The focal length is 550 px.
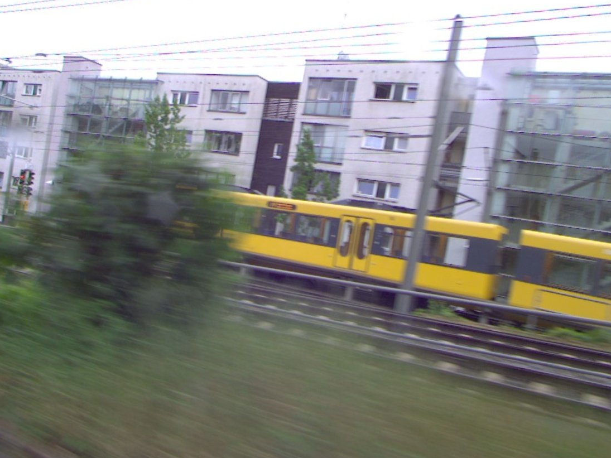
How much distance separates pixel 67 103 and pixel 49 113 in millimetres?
3219

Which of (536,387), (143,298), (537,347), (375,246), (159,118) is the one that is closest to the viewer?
(143,298)

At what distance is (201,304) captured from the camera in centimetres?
430

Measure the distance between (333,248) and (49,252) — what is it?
18.8 meters

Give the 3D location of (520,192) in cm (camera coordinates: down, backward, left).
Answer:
(-171, -2778, -1055)

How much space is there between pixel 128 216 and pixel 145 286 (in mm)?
513

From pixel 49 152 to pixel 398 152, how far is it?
104 feet

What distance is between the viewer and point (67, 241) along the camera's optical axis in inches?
154

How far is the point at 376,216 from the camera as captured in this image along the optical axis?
21682 mm

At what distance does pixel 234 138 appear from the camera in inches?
1465

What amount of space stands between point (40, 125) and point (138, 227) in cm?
4935

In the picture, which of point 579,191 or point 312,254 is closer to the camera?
point 312,254

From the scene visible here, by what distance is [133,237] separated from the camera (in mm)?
4085

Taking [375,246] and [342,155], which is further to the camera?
[342,155]

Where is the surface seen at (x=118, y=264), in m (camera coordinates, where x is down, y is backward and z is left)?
(0.24, -3.77, 1.31)

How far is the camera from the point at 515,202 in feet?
101

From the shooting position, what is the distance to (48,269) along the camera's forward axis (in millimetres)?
4122

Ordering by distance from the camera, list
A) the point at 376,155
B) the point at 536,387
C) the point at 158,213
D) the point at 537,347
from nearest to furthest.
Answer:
1. the point at 158,213
2. the point at 536,387
3. the point at 537,347
4. the point at 376,155

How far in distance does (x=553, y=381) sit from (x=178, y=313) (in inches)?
234

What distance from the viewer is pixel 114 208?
3.95 metres

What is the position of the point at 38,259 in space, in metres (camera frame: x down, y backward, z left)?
(0.23, -4.24, 2.11)

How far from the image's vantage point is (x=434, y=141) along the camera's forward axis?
609 inches

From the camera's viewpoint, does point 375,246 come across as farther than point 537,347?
Yes
